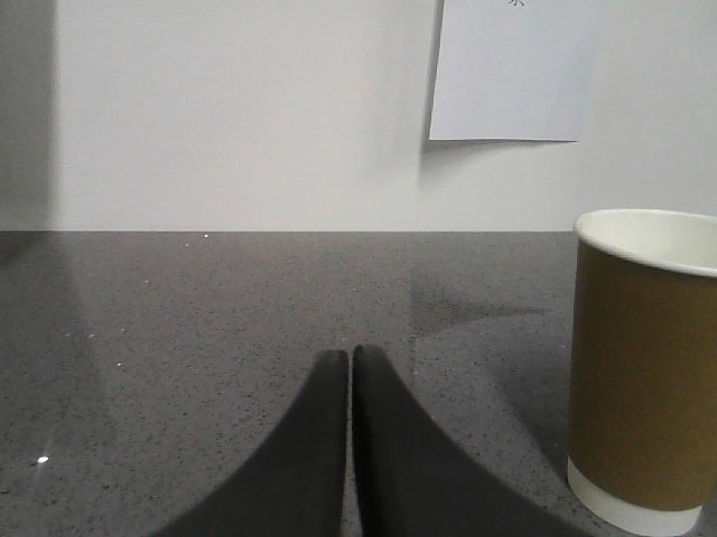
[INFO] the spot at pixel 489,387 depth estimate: 35.5 cm
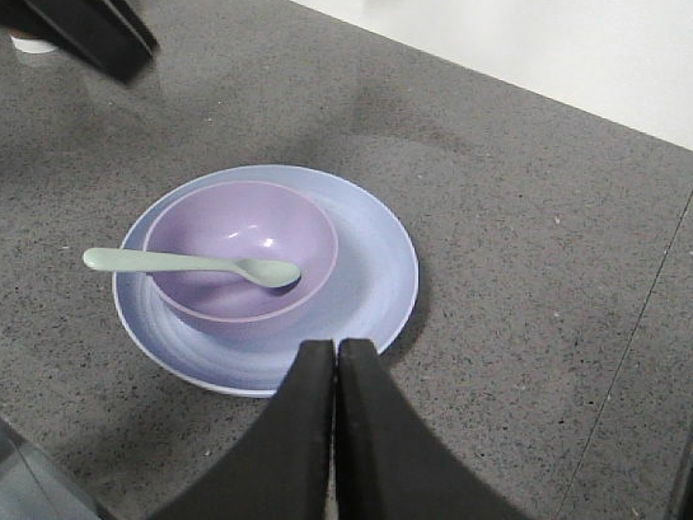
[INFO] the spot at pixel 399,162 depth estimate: 59.4 cm
